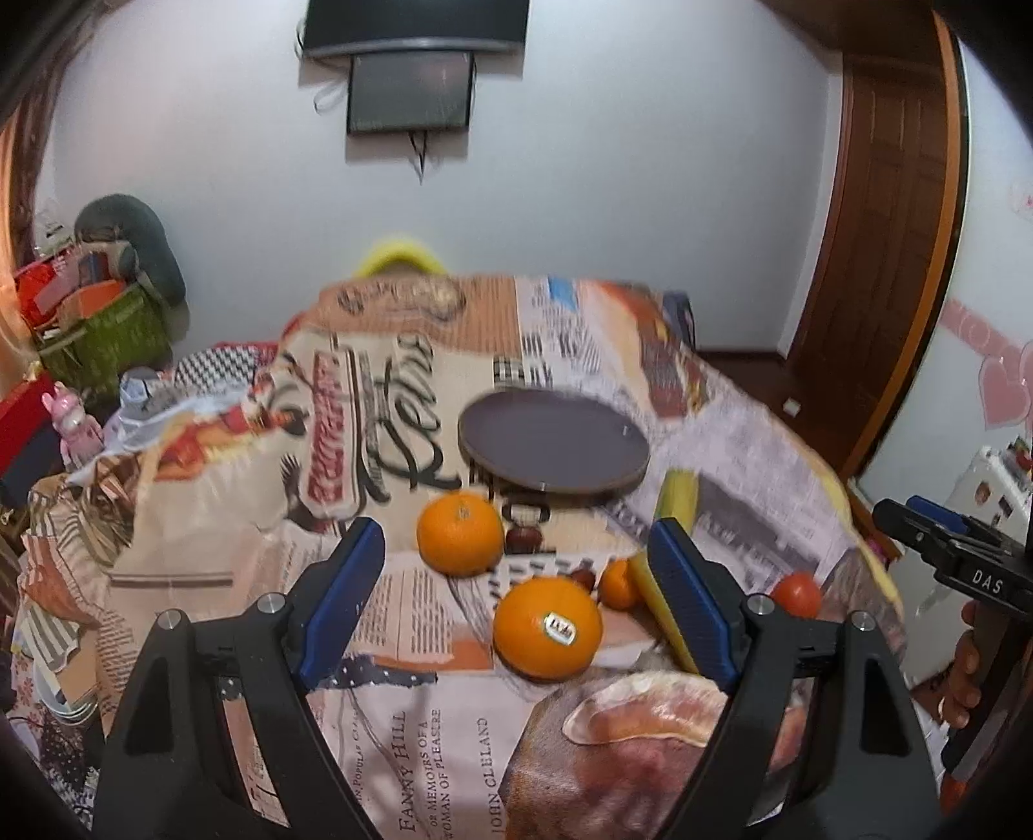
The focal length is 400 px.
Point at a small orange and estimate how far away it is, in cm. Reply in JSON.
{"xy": [460, 535], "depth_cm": 26.0}
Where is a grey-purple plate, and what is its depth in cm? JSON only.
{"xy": [550, 441], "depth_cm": 40.7}
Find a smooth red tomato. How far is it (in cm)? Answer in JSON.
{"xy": [794, 593], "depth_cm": 23.1}
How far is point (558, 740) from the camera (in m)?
0.17
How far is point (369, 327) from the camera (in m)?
0.54
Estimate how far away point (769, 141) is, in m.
1.24
